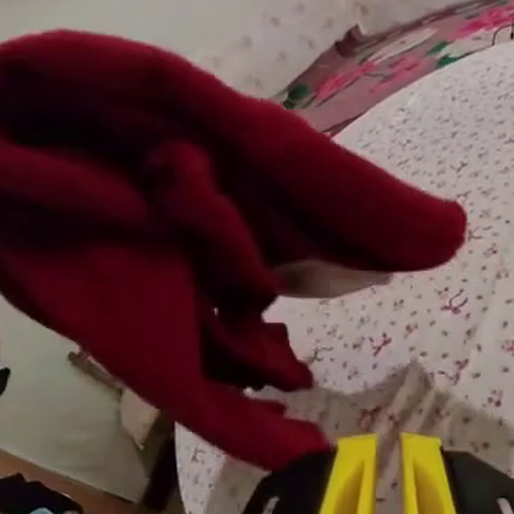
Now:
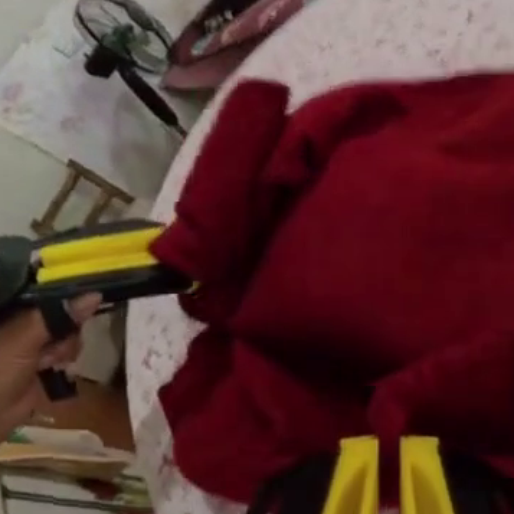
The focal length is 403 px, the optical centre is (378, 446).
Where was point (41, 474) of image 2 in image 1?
out of view
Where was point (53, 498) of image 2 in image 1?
out of view
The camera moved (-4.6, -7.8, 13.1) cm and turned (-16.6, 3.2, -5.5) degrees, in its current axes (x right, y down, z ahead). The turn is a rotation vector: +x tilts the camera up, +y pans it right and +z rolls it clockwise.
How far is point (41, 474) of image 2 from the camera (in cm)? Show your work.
Same point in image 1: out of view, so can't triangulate
Depth ≈ 65.8 cm
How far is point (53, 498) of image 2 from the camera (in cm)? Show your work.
Same point in image 1: out of view, so can't triangulate
Depth ≈ 65.0 cm
